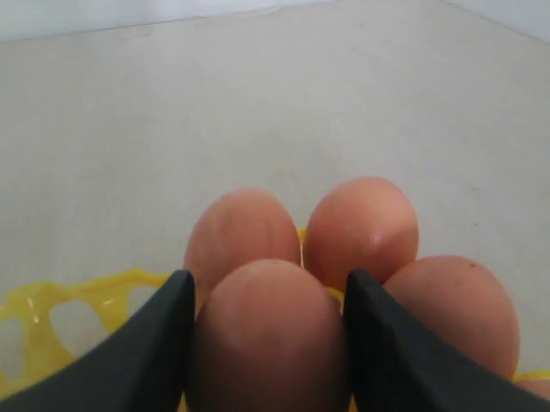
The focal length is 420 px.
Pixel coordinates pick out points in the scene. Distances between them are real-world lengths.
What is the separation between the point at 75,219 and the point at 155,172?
0.062m

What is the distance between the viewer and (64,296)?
21.3cm

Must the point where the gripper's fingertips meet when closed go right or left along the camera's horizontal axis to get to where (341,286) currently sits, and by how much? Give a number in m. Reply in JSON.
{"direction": "right", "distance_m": 0.025}

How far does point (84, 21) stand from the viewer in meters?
0.557

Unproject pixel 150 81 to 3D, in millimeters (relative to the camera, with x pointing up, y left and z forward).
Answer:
(108, 124, 429)

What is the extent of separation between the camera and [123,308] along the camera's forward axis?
0.205 m

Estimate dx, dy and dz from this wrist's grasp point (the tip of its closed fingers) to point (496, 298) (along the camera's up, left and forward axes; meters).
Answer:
(0.000, -0.065, 0.003)

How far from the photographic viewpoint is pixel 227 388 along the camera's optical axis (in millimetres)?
86

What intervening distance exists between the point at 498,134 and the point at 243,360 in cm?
30.3

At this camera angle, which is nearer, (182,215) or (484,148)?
(182,215)

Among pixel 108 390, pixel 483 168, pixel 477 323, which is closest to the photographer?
pixel 108 390

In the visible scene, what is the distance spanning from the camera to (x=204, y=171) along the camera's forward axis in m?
0.298

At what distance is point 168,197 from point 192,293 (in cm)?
17.1

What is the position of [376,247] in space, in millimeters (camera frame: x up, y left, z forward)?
(-21, -36, 150)

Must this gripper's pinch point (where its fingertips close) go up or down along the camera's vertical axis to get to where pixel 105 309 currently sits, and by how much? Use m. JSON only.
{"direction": "down", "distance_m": 0.026}

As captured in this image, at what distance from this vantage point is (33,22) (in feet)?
1.778

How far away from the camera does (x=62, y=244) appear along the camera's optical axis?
24.4 centimetres

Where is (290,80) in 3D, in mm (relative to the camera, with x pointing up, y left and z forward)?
(107, -17, 420)

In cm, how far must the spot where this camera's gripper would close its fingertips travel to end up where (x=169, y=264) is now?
12.0

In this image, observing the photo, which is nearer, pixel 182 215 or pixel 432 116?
pixel 182 215

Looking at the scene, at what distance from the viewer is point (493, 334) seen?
0.381 ft

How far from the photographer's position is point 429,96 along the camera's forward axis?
37.7 cm

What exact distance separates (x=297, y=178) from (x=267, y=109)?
0.108m

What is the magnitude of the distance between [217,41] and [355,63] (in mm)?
176

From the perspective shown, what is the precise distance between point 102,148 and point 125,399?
0.293 metres

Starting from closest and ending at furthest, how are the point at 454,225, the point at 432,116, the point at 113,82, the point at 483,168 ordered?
the point at 454,225 < the point at 483,168 < the point at 432,116 < the point at 113,82

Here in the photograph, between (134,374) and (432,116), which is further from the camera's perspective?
(432,116)
